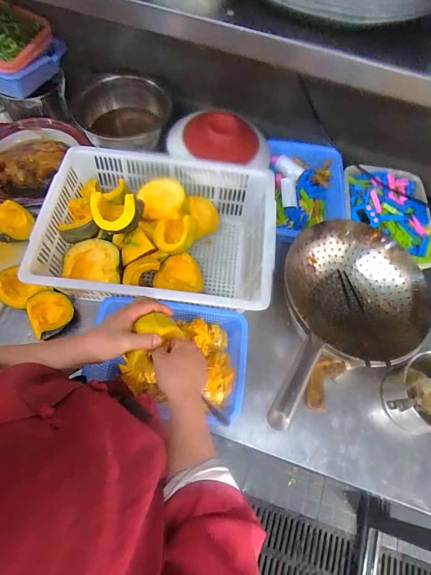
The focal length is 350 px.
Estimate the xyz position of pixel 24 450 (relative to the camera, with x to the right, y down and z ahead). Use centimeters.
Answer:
(-15.3, 13.1, 28.0)

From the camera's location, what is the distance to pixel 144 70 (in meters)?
1.008

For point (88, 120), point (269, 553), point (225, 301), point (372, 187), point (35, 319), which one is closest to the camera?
point (225, 301)

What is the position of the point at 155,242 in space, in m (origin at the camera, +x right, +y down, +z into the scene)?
(-0.136, -0.100, 0.782)

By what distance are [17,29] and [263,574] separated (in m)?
1.898

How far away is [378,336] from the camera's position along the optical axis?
27.52 inches

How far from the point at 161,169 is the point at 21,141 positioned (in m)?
0.476

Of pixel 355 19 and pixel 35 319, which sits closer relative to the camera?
pixel 355 19

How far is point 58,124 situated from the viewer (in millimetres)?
1000

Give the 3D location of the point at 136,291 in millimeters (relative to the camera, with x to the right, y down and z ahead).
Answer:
(-150, 7, 658)

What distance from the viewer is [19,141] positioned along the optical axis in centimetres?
100.1

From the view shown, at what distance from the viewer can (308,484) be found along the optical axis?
4.311 ft

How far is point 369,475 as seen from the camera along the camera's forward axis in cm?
70.1

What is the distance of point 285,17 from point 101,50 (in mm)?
731

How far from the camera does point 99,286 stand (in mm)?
660

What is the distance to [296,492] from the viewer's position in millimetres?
1328

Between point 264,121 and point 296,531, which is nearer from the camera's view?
point 264,121

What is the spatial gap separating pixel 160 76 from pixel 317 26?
0.670m

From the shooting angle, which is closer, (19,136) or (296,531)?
(19,136)

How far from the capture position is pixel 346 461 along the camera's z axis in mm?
702

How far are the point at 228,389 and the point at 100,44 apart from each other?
3.271 feet

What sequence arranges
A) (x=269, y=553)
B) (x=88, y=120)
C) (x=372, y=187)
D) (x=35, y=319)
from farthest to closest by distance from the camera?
(x=269, y=553)
(x=88, y=120)
(x=372, y=187)
(x=35, y=319)

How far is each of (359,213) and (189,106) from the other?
0.623 meters
